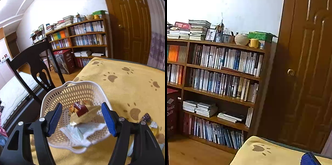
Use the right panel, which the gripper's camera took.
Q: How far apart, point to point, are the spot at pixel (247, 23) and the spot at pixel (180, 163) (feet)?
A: ~5.1 ft
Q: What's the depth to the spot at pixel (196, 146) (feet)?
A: ~5.4 ft
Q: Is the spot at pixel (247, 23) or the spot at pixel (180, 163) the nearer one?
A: The spot at pixel (180, 163)
